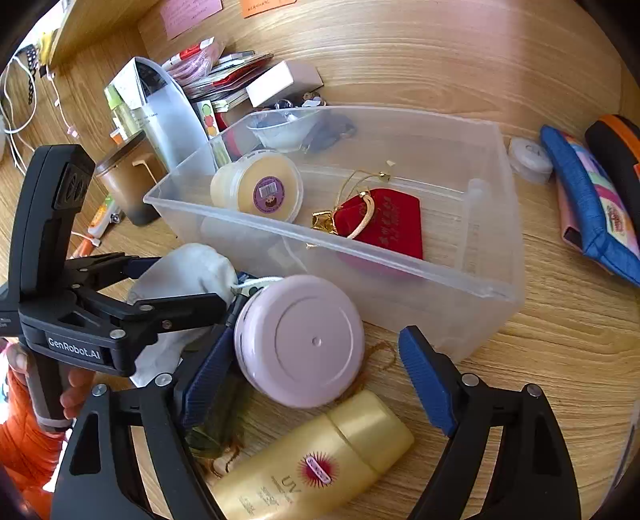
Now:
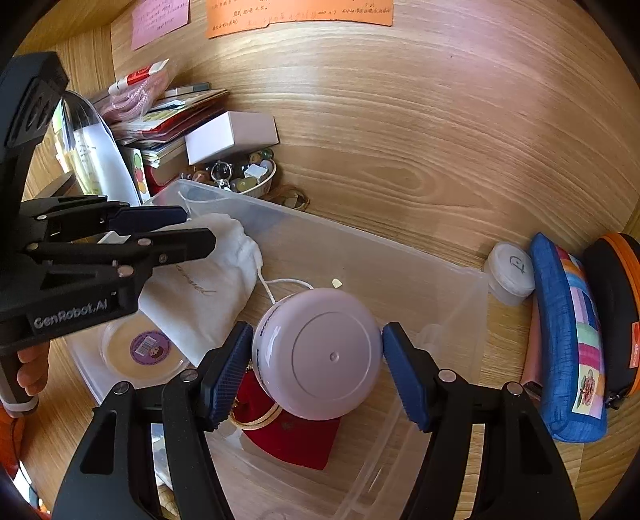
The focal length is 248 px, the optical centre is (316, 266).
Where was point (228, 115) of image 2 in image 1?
[283, 61]
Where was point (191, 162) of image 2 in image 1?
[254, 106]
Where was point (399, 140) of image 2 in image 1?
[416, 67]
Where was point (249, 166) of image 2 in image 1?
[305, 101]
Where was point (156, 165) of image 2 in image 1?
[226, 109]
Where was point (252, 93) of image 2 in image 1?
[294, 52]
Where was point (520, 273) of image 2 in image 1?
[537, 156]
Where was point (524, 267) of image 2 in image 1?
[540, 152]
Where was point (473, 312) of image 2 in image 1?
[493, 141]
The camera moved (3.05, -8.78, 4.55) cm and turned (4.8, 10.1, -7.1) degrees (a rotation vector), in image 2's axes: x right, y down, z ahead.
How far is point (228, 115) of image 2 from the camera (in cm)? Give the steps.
In image 1: (283, 61)
Lens distortion: too large to triangulate
Depth by eye ≈ 17.8 cm
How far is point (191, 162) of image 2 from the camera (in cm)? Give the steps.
In image 1: (254, 106)
Lens distortion: too large to triangulate
Depth by eye ≈ 22.0 cm
